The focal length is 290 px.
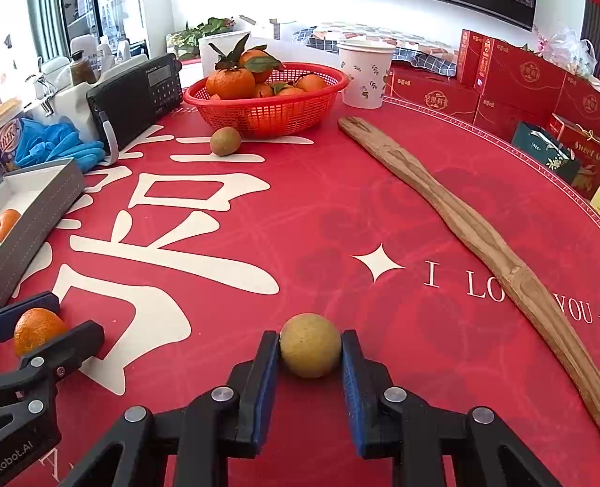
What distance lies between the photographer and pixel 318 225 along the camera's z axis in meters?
0.184

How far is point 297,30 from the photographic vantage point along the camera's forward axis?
1426 millimetres

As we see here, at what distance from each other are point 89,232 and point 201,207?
102mm

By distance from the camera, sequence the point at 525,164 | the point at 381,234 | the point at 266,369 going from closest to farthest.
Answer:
the point at 266,369 → the point at 381,234 → the point at 525,164

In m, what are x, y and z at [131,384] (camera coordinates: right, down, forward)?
(-0.084, 0.067, 0.113)

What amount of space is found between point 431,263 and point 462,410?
8.7cm

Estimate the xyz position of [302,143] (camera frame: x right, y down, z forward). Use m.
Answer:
(0.002, -0.094, 0.262)

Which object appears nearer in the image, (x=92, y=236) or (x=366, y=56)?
(x=92, y=236)

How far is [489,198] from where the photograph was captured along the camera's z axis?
8.06 inches

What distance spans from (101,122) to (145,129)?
0.307 feet

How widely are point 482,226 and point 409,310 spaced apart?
0.286 feet

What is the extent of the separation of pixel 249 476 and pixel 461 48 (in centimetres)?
161.1

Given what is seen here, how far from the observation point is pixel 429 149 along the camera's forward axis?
0.258m

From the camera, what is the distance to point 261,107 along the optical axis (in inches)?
8.93

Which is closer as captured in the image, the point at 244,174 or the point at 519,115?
the point at 244,174

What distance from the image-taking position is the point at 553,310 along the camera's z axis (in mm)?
121

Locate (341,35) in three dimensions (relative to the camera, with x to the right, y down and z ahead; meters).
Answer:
(0.193, -1.051, 1.175)

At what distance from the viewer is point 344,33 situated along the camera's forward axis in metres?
1.166

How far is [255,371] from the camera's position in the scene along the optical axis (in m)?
0.087

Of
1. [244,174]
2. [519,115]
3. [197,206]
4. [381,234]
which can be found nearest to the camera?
[381,234]

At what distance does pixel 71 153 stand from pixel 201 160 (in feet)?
0.589

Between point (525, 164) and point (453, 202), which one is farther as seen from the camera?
point (525, 164)

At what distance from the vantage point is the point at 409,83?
3.499 ft
